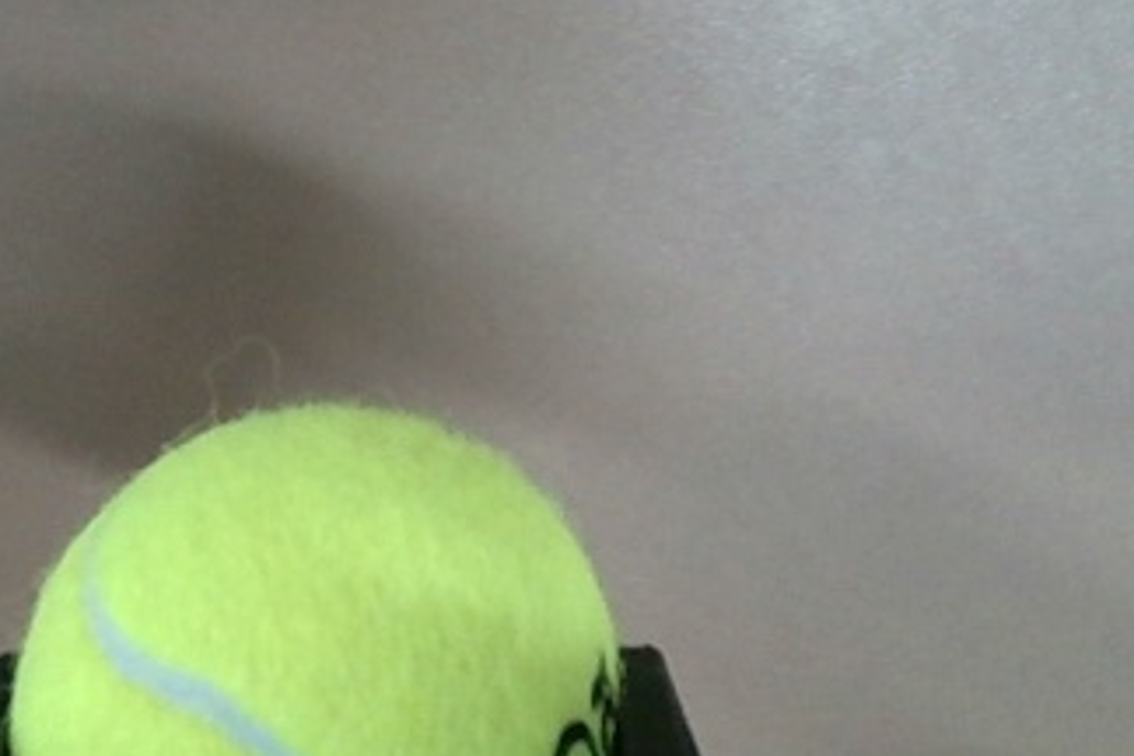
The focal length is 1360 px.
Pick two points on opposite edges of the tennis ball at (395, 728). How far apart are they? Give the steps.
Actual size ≈ 5.7 cm
Edges: (8, 728), (614, 728)
Size in the image = 614 - 8 = 606 px
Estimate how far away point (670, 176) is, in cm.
24.6
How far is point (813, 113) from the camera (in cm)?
24.2
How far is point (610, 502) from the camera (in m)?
0.262
